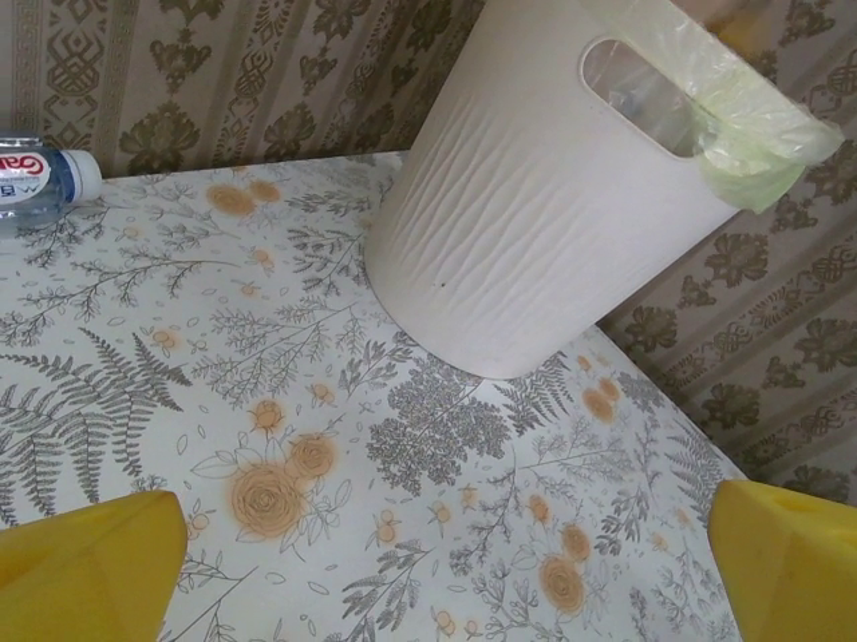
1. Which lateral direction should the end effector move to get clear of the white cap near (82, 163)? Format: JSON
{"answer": "right"}
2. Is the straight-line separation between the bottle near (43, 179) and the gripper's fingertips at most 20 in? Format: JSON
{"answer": true}
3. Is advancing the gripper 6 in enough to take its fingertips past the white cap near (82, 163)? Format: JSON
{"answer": false}
